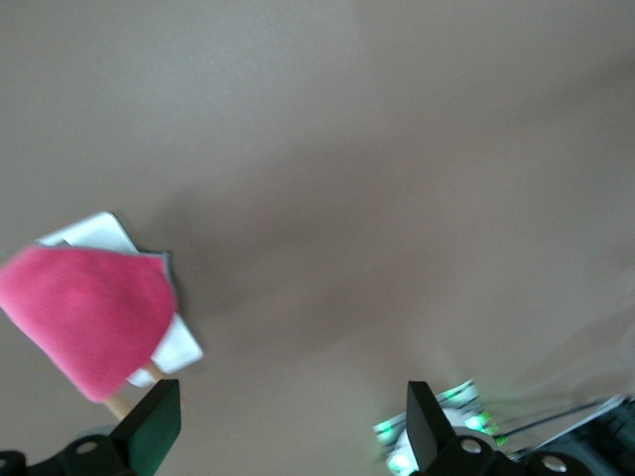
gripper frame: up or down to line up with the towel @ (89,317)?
Move the gripper down.

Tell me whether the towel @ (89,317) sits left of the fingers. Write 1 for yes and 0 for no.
1

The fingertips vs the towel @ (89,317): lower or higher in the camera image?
The fingertips are lower in the camera image.

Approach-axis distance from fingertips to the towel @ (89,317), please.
23.9 cm in the pointing direction.

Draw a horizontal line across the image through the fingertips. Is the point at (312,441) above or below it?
In the image, the point at (312,441) is below the fingertips.

